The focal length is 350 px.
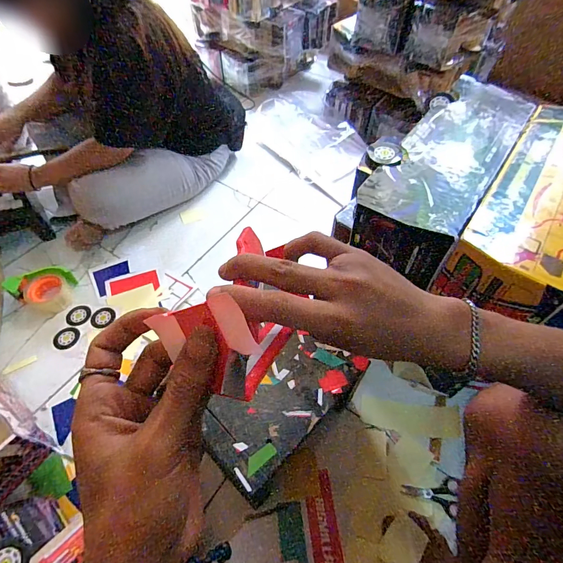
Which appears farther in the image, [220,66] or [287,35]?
[220,66]

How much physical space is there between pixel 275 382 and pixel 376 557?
1.115 ft

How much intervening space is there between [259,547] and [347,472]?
0.199m

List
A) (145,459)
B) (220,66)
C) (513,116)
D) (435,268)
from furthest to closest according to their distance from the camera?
(220,66)
(513,116)
(435,268)
(145,459)

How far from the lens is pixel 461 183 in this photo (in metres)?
0.525

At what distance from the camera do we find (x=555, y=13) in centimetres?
119.5

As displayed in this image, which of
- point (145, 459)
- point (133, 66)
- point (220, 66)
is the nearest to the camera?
point (145, 459)

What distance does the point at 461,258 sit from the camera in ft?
1.599

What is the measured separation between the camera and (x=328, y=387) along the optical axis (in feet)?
1.817

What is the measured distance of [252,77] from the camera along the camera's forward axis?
130.5cm

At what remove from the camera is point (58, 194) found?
3.282ft

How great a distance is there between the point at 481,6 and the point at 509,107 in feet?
1.391

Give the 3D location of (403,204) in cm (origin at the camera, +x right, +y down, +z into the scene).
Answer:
(17.8, -11.3, 51.4)

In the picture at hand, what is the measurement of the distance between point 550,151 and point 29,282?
1086mm

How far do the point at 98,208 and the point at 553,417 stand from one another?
39.27 inches

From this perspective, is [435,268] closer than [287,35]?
Yes

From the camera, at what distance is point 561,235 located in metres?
0.468

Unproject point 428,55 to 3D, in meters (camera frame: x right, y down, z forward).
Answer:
(0.395, -0.608, 0.946)

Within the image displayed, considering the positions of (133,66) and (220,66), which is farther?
(220,66)

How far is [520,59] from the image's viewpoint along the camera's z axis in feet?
4.527

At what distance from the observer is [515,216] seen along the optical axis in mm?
491

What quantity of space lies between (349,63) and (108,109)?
29.06 inches

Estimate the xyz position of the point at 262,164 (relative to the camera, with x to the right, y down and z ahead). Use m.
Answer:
(-0.067, -0.406, 1.217)
